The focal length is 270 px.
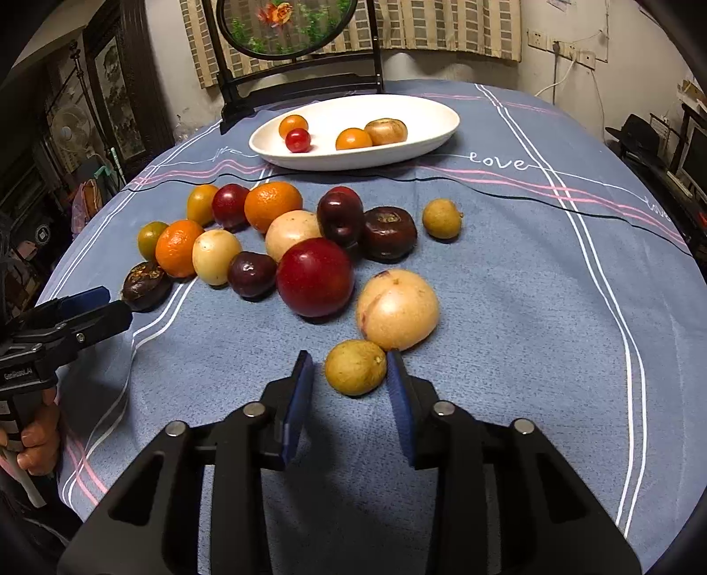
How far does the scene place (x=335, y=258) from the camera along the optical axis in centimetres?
13.3

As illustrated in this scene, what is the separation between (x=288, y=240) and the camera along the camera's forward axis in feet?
0.523

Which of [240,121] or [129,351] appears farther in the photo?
[240,121]

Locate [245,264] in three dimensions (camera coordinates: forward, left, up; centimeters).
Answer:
(15.7, 6.4, 1.5)

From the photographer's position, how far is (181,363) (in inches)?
5.44

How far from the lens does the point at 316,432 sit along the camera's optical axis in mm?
108

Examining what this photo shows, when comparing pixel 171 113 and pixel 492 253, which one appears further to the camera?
pixel 171 113

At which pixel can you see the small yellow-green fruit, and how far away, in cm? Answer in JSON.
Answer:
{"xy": [356, 367], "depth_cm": 10.7}

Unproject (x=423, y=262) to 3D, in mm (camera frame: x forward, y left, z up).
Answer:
(166, -46, 17)

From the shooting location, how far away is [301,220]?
0.538ft

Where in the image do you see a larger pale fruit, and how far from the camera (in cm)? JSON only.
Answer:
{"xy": [398, 310], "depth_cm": 11.6}

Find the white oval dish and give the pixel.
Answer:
(424, 133)

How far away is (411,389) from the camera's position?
8.6 centimetres

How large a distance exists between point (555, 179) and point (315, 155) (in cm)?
23.9

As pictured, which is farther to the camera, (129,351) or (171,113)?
(171,113)

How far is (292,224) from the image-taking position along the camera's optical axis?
163 mm

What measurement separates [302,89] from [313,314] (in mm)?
545

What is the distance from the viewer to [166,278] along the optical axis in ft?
0.587

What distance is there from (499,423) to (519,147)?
313 millimetres

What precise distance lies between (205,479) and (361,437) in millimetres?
79
